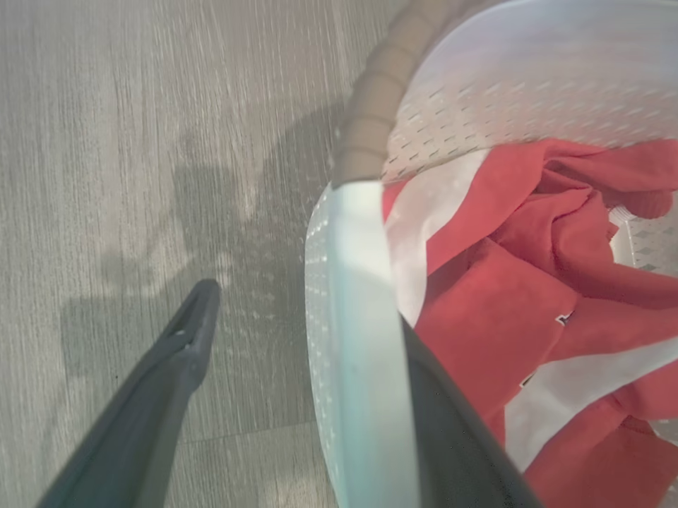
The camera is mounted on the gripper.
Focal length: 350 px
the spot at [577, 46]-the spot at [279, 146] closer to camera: The spot at [577, 46].
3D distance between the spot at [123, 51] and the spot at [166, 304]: 15.8 cm.
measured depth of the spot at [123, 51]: 19.2 cm.
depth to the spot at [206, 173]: 20.4 cm.
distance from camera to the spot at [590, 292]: 20.1 cm.
